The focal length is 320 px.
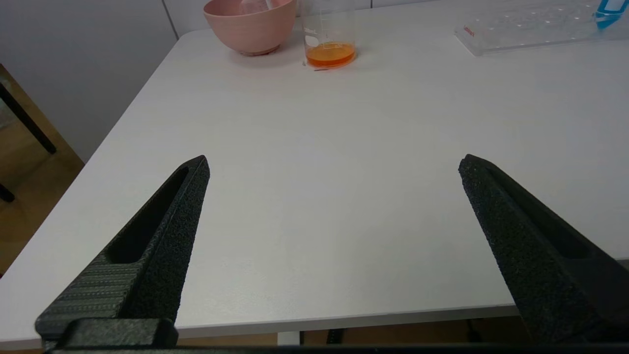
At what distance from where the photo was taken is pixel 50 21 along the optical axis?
633mm

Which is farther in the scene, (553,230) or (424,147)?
(424,147)

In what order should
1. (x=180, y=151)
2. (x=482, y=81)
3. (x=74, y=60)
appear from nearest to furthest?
(x=180, y=151), (x=482, y=81), (x=74, y=60)

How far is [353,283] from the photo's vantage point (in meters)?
0.222

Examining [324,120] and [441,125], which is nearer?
[441,125]

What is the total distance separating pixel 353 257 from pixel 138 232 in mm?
179

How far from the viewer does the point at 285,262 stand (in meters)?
0.241

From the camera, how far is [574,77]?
362 millimetres

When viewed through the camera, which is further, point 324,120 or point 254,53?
point 254,53

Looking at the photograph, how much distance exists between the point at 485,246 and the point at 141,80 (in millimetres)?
778

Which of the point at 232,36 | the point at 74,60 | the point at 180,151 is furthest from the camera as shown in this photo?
the point at 74,60

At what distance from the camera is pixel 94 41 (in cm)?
66.6

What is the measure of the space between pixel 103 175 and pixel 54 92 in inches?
23.79

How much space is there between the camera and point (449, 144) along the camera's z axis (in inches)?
12.19

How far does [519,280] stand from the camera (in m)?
0.085

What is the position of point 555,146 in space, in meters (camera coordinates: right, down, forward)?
(0.226, -0.026, 0.291)

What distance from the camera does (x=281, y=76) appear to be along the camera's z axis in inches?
17.29

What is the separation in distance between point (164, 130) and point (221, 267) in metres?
0.217

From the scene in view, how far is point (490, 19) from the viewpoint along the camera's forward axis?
48.5 centimetres

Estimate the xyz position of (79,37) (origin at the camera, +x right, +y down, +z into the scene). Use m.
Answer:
(-0.485, -0.287, 0.658)

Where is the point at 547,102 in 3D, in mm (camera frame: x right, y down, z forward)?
(254, -77, 337)

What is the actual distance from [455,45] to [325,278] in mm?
387

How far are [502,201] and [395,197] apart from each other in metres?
0.180
